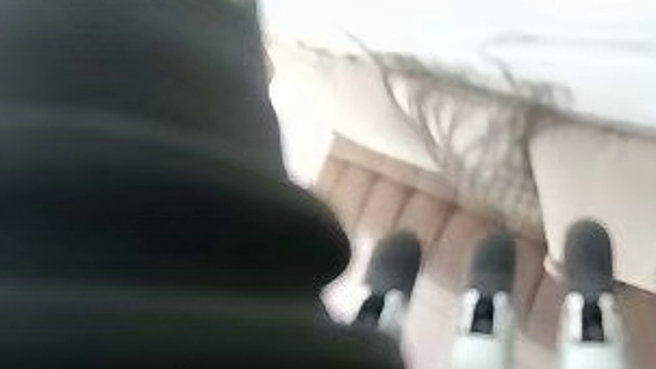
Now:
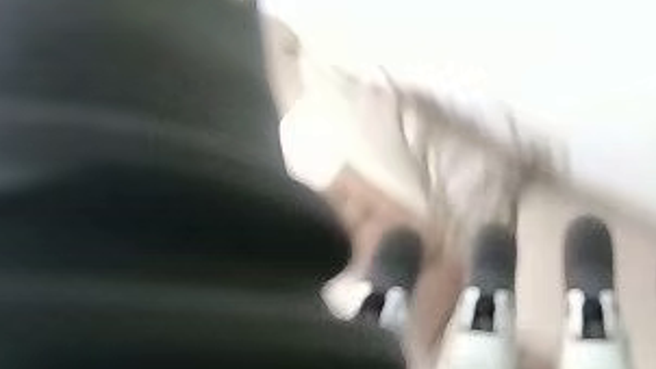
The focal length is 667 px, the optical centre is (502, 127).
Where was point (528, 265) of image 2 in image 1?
[551, 202]
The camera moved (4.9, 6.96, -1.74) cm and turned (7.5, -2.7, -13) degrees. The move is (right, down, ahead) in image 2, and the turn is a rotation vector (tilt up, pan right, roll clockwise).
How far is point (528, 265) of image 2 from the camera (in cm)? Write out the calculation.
In image 1: (551, 202)
Lens distortion: small
With the camera's turn undone = (551, 202) rotated by (-7.5, 2.7, 13) degrees = (555, 305)
Parallax in y = 305 - 265 = 40 px
Pixels from centre = 305 - 127 = 178 px
Depth = (focal length * move down - pixels from centre * move ahead) / parallax = (667 * 6.96 - 178 * (-1.74)) / 40 = (4642.32 - (-309.72)) / 40 = 4952.04 / 40 = 123.8 cm
